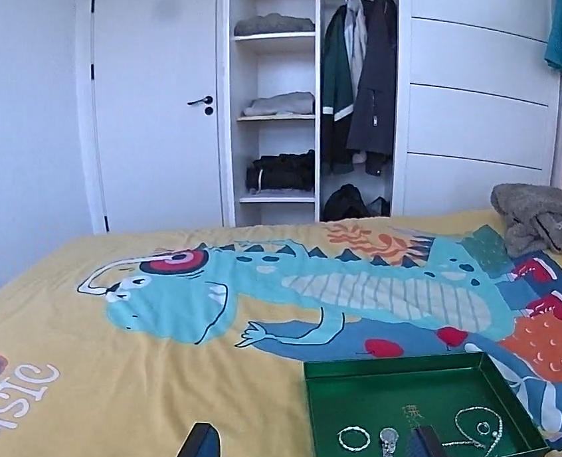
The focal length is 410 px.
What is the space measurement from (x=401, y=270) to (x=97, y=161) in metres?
2.180

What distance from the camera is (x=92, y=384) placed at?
58.3 centimetres

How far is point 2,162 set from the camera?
1.761 m

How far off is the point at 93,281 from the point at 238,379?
59.5 cm

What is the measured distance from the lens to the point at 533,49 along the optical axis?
4.625 feet

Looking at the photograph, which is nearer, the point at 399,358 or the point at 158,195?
the point at 399,358

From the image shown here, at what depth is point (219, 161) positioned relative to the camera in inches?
92.41

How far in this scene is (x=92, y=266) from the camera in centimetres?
111.9

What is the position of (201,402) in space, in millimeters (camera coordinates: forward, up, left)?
(537, -243, 117)

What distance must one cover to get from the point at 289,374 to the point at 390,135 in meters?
1.309

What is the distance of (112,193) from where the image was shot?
2.520 meters

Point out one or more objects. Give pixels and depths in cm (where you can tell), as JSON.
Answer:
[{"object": "small silver ring-shaped bracelet", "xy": [353, 437]}, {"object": "shallow square green tray", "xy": [426, 390], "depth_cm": 54.2}, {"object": "fine silver chain necklace", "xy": [477, 428]}, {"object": "metal-link watch", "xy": [388, 442], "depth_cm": 44.1}]

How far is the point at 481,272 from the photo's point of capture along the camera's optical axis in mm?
942

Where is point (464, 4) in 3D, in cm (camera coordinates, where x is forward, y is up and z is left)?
(141.9, 99.4, -71.7)

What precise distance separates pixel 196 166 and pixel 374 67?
119.8 cm

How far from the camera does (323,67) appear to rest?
1696 millimetres

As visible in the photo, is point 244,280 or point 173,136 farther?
point 173,136

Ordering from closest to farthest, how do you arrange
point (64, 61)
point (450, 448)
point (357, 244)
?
point (450, 448) → point (357, 244) → point (64, 61)
